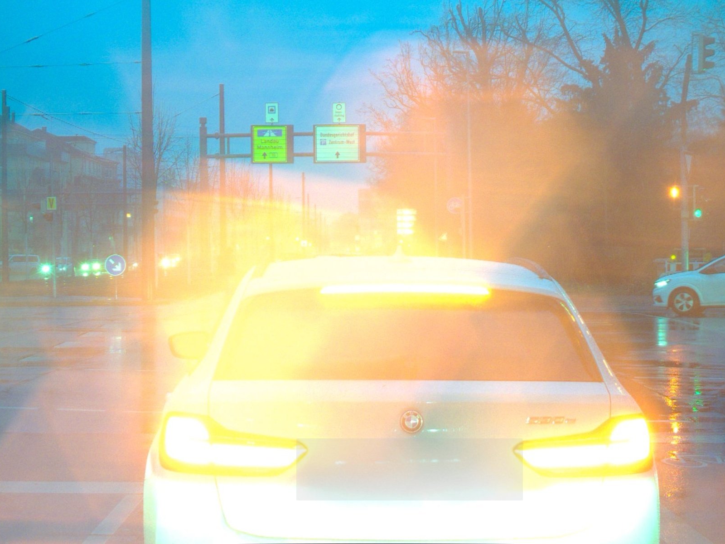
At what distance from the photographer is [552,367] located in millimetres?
4889

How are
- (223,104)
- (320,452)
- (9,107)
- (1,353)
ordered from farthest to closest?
(223,104)
(9,107)
(1,353)
(320,452)

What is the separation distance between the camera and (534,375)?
16.0 ft

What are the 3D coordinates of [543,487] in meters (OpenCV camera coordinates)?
(0.56, 0.66, 4.84)

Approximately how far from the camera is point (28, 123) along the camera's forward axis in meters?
48.4

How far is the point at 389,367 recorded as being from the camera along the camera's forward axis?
489cm

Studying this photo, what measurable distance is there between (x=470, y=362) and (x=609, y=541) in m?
0.70

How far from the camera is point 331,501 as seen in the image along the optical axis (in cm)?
486

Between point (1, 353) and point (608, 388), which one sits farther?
point (1, 353)

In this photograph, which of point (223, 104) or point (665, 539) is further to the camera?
point (223, 104)

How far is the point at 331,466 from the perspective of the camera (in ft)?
16.1

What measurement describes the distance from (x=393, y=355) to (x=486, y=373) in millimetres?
299

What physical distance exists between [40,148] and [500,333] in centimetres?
4494

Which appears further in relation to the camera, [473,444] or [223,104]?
[223,104]

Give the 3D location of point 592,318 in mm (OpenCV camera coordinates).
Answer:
(762, 152, 5136)

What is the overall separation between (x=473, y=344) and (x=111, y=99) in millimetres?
40670

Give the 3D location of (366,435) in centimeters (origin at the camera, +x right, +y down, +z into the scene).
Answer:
(1, 51, 485)

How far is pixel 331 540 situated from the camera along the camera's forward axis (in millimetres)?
4834

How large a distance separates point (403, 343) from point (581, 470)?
687mm

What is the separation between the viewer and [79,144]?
160 feet

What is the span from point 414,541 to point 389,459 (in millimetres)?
271

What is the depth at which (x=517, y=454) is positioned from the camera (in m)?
4.88

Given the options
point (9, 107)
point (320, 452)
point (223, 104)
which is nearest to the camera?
point (320, 452)
